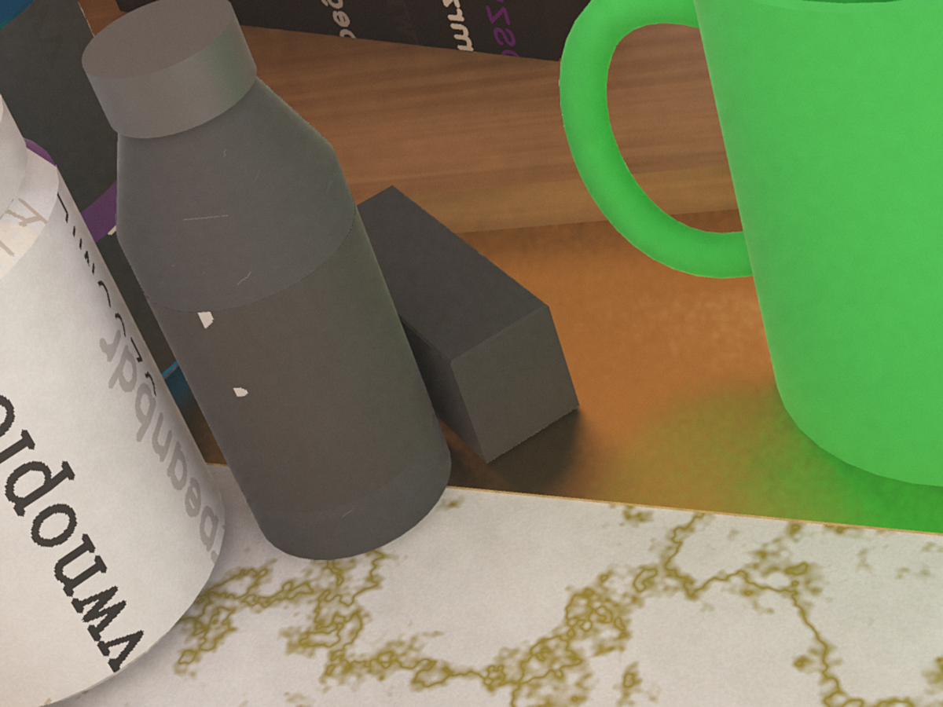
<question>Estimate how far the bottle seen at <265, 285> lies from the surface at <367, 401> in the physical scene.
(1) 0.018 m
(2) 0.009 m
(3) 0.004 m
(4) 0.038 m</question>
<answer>(4)</answer>
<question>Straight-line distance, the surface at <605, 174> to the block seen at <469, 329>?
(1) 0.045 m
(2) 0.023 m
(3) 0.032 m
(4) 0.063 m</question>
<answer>(1)</answer>
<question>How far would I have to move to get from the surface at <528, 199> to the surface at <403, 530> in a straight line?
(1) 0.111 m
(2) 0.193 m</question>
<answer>(1)</answer>
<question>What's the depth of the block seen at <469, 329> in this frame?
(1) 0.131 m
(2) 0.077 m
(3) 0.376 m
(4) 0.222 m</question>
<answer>(3)</answer>
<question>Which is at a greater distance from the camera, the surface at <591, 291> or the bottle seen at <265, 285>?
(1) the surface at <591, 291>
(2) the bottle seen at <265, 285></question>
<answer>(1)</answer>
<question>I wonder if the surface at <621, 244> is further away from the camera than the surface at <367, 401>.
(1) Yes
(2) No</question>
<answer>(1)</answer>
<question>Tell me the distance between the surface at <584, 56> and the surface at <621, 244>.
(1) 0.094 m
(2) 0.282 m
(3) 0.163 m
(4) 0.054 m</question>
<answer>(1)</answer>
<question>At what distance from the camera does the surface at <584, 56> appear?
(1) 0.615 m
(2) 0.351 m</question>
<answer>(2)</answer>
